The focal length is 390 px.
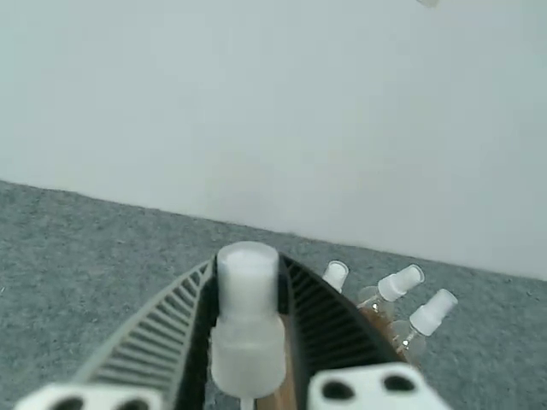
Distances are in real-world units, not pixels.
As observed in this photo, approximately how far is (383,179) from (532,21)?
240mm

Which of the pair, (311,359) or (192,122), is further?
(192,122)

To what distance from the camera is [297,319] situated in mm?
99

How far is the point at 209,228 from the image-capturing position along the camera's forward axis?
1.658ft

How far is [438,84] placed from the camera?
0.46m

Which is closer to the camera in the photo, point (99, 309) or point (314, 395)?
point (314, 395)

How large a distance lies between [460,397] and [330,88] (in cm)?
38.8

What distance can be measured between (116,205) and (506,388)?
0.53 meters

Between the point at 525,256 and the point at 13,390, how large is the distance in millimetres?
731

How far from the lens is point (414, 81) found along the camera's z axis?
1.485ft

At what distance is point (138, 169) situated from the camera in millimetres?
500

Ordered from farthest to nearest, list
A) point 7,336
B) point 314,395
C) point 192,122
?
point 192,122 → point 7,336 → point 314,395

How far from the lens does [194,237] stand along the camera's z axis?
1.584 feet

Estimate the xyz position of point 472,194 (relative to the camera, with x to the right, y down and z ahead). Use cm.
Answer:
(29.3, -2.0, 56.8)

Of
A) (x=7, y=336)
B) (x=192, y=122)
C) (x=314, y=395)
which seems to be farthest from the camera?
(x=192, y=122)

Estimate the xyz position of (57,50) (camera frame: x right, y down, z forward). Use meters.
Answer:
(-0.228, -0.167, 0.409)

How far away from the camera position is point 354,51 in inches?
16.83

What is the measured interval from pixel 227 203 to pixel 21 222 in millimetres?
242

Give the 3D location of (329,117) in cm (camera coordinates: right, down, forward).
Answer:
(7.0, -11.2, 47.7)

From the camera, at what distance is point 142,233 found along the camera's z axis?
0.46 metres

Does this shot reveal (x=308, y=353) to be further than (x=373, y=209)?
No

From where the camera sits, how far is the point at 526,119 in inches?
19.25

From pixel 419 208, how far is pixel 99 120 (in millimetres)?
452
